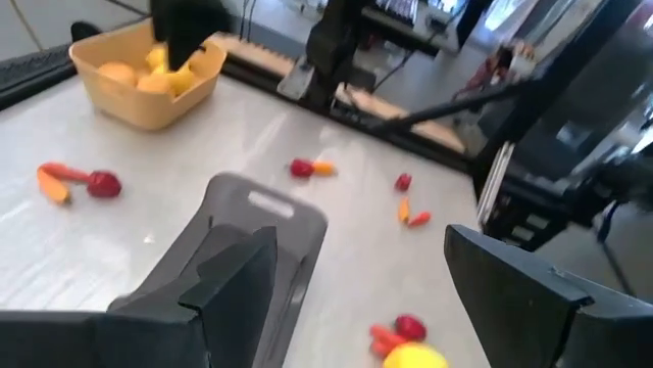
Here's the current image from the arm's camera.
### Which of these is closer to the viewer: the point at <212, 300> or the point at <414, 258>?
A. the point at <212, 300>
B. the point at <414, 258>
A

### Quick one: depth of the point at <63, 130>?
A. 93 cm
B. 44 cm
B

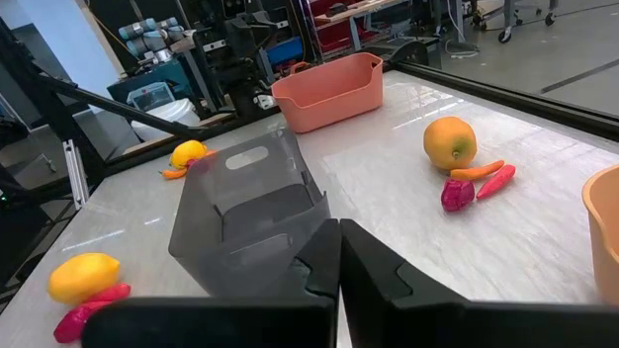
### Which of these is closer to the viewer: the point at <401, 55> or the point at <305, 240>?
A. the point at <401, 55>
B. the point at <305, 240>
B

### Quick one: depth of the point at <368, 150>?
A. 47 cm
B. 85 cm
A

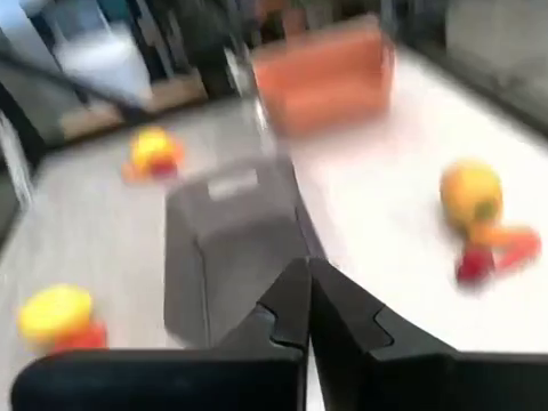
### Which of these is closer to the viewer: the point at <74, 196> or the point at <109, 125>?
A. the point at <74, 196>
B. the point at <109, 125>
A

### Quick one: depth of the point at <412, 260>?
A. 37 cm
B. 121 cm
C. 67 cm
A

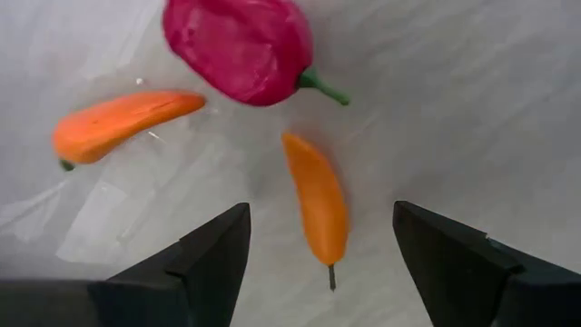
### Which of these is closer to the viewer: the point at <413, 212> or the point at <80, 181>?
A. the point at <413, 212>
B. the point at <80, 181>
A

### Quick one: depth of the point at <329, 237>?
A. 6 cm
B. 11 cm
B

